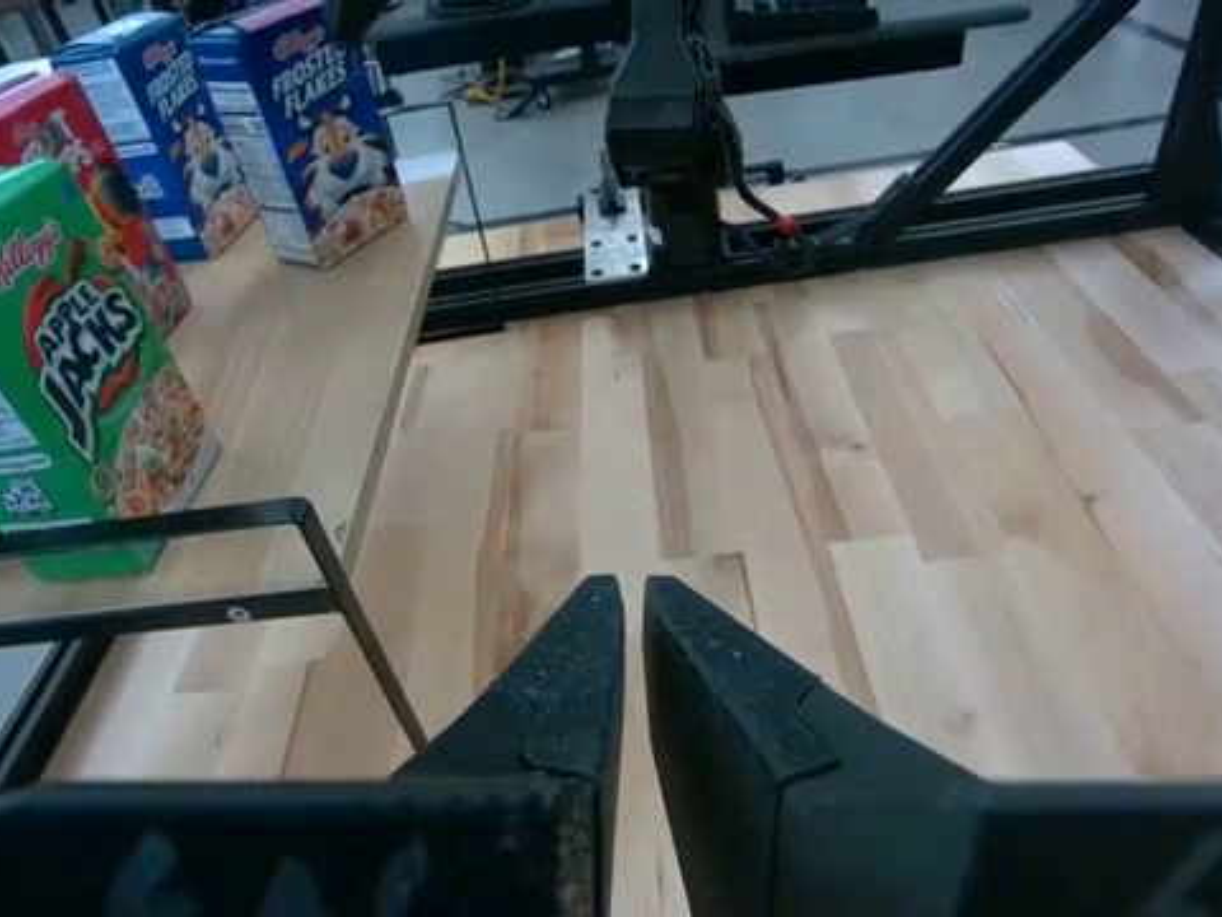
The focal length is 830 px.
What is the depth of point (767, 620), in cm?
40.3
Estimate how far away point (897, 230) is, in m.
0.617
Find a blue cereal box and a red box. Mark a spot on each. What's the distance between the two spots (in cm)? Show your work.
Blue cereal box: at (286, 77), depth ≈ 40.4 cm
Red box: at (26, 123), depth ≈ 34.4 cm
Difference across the image ≈ 10.2 cm
Depth difference = 40.4 - 34.4 = 6.0 cm
Distance = √(difference across the image² + depth difference²) = √(10.2² + 6.0²) = 11.8 cm
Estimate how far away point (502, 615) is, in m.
0.435
